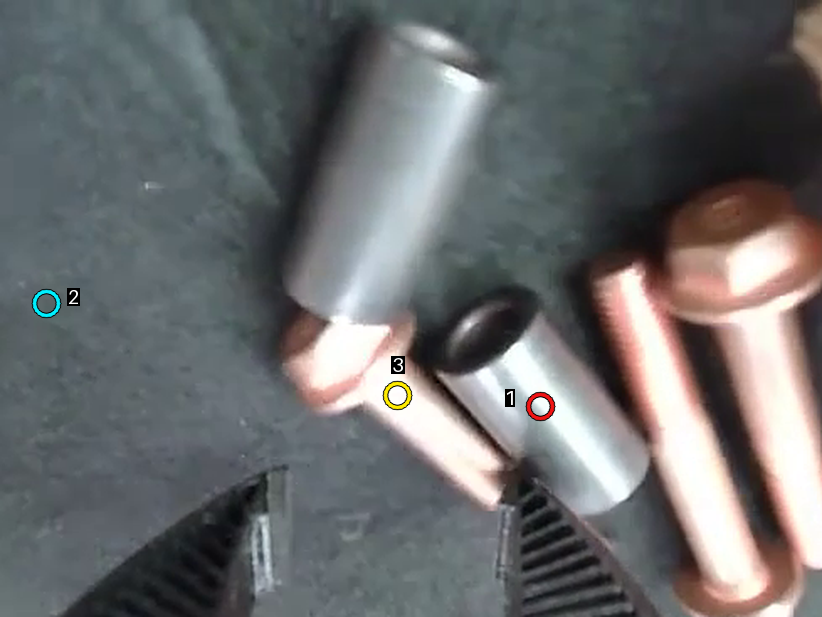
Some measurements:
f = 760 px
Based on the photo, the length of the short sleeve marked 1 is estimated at 41 mm.
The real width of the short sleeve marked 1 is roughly 19 mm.
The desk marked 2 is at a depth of 118 mm.
